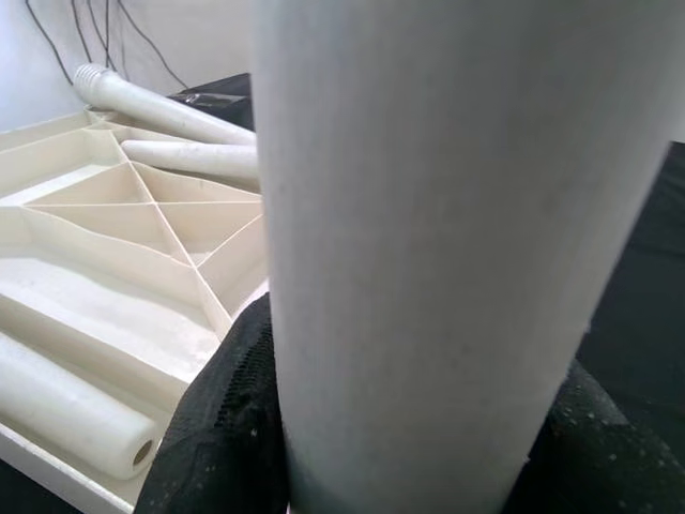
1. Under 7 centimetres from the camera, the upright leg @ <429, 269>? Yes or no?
Yes.
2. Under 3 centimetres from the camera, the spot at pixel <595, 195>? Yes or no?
No.
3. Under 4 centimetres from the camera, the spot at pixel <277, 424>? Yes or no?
No.
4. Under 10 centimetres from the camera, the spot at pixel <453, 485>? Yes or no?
Yes.
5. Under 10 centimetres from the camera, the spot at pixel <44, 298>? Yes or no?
No.
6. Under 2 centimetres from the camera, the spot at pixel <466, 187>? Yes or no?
No.
